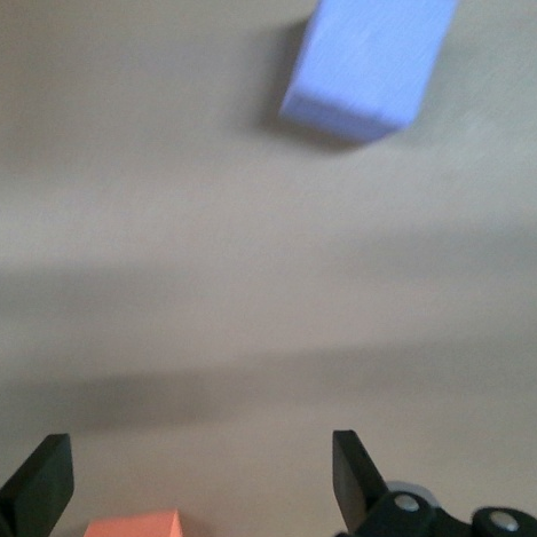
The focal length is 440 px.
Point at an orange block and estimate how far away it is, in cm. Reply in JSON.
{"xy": [152, 531], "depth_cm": 29.0}
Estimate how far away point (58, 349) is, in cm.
28.9
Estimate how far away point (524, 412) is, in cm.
29.2
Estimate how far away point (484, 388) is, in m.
0.290
